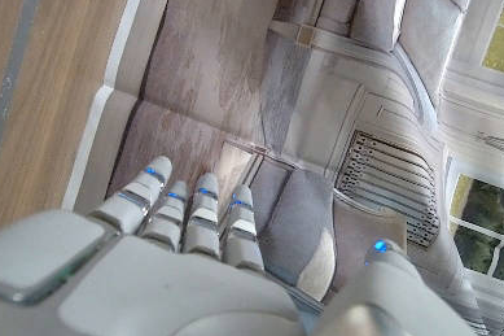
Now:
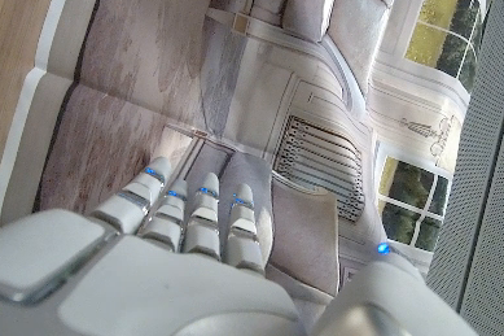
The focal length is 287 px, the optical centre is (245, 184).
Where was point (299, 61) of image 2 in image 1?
[369, 72]
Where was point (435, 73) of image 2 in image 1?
out of view
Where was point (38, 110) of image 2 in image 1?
[105, 127]
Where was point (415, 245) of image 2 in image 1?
[493, 275]
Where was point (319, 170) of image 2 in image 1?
[387, 190]
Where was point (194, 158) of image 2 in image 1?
[254, 175]
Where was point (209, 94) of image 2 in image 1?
[268, 108]
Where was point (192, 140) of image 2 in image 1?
[251, 156]
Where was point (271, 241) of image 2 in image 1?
[333, 266]
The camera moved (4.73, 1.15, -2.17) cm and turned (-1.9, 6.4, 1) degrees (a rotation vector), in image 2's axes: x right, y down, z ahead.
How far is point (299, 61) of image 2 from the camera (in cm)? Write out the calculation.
In image 1: (369, 72)
Lens distortion: small, but non-square pixels can throw off triangulation
Depth ≈ 48.2 cm
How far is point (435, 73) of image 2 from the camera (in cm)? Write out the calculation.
In image 1: out of view, so can't triangulate
Depth ≈ 62.1 cm
